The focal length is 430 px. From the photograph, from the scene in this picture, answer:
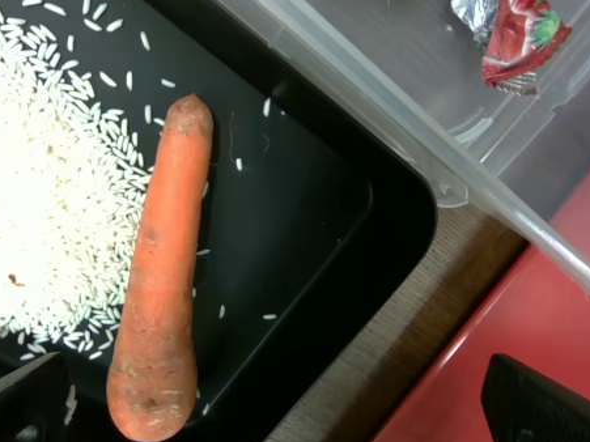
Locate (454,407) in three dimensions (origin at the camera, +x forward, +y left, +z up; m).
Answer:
(0.258, -0.096, -0.113)

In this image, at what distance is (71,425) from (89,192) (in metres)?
0.113

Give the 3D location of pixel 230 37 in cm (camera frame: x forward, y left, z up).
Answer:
(15.3, 2.3, 6.6)

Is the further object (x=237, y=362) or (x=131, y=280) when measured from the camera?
(x=237, y=362)

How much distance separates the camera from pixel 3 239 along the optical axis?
0.554 feet

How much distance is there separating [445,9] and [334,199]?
92mm

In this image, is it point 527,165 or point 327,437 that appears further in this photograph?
point 327,437

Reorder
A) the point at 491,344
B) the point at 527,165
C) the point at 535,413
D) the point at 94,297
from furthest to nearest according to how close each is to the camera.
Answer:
the point at 491,344, the point at 527,165, the point at 94,297, the point at 535,413

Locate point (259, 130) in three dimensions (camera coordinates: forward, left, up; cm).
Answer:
(17.8, 1.5, 3.8)

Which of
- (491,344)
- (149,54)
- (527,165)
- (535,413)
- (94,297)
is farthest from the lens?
(491,344)

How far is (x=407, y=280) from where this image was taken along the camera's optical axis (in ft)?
0.731

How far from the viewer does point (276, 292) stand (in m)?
0.206

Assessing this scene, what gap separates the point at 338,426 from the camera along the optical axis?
0.815 feet

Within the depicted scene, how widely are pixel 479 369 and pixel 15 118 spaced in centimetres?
26.6

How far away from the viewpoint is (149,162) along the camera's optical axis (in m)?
0.173

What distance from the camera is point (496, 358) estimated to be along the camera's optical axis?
0.094 m

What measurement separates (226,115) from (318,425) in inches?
7.16

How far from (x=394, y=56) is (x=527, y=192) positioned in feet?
0.316

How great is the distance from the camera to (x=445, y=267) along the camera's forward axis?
0.739ft

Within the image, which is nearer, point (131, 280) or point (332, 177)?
point (131, 280)

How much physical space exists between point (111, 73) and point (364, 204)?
4.71 inches

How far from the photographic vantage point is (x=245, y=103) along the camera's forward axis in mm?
173

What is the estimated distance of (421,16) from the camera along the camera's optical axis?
0.178 m
